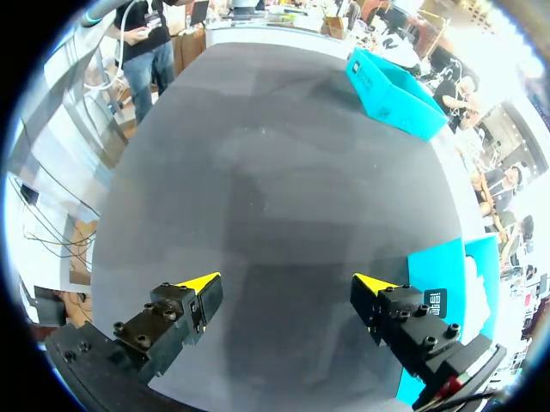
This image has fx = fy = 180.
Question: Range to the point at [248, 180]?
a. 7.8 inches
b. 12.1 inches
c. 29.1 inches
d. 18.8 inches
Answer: b. 12.1 inches

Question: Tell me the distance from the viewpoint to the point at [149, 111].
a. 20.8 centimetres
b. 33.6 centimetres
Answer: b. 33.6 centimetres

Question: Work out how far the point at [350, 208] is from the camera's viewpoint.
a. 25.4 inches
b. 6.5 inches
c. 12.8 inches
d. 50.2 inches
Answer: c. 12.8 inches

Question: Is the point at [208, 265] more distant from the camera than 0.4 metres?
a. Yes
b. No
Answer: b. No

